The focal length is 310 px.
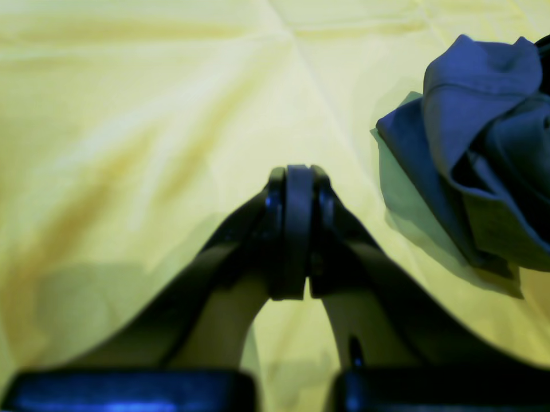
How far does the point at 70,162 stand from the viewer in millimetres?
181

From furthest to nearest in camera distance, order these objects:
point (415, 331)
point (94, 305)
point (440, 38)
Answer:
point (440, 38) > point (94, 305) > point (415, 331)

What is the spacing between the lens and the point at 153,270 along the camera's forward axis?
16.7 centimetres

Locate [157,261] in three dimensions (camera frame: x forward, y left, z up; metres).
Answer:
(0.170, 0.062, -0.030)

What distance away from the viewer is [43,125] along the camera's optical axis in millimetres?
186

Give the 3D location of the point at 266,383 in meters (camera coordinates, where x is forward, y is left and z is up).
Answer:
(0.157, 0.004, -0.091)

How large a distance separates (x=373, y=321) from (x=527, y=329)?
0.776 ft

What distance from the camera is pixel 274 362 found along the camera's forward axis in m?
0.16

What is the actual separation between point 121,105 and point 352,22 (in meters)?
0.23

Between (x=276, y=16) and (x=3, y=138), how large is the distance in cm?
22.2

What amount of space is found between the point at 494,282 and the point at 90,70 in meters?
0.32

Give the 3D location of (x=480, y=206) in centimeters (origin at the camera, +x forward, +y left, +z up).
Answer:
(18.6, -12.8, -0.1)

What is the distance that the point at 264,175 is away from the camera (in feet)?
0.68

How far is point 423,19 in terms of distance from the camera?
0.34 m

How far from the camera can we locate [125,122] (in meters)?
0.20

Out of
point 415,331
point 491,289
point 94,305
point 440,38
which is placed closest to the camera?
point 415,331

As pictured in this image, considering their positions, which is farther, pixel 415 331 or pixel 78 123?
pixel 78 123

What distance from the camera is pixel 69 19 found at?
0.726ft

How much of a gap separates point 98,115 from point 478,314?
28.5 cm

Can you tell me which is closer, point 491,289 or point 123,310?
point 123,310

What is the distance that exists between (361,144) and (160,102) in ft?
0.48

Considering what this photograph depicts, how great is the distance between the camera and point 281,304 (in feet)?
0.57

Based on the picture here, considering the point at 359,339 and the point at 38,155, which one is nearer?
the point at 359,339
